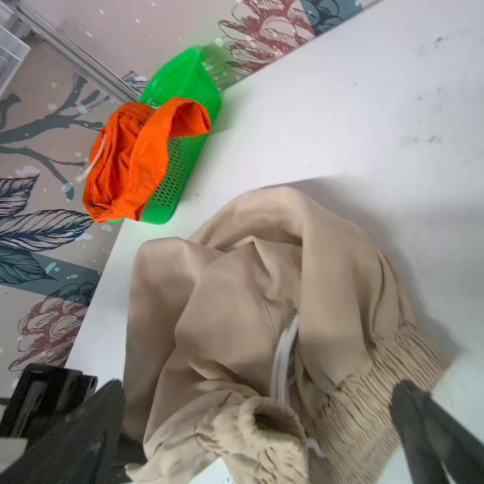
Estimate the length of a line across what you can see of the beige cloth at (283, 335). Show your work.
Real span ≈ 23.9 cm
Edge pixels: (127, 335), (420, 335)
Span in the image = 420 - 127 = 293 px
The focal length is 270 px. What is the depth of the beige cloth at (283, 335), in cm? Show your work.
Depth = focal length · real span / span in the image = 270 · 23.9 / 293 = 22.0 cm
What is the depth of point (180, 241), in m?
0.26
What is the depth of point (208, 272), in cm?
24.0
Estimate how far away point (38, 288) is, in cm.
65.7
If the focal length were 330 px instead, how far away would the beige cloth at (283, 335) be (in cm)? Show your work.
Depth = focal length · real span / span in the image = 330 · 23.9 / 293 = 26.9 cm
